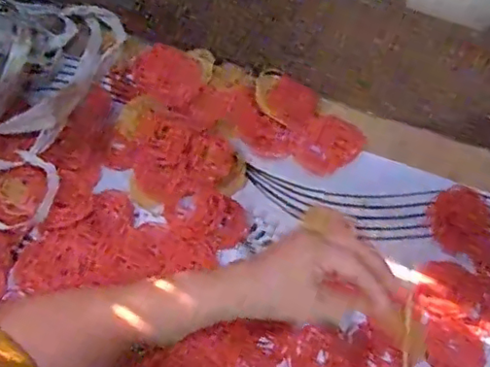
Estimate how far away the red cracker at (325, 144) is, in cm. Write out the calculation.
Edge pixels: (344, 120), (314, 174)
True size ≈ 7.3 cm
Apparent size = sqrt((344 - 314)^2 + (174 - 120)^2) = 62 px
Focal length ≈ 580 px
Depth = focal length * true size / apparent size = 580 * 7.3 / 62 = 68.3 cm
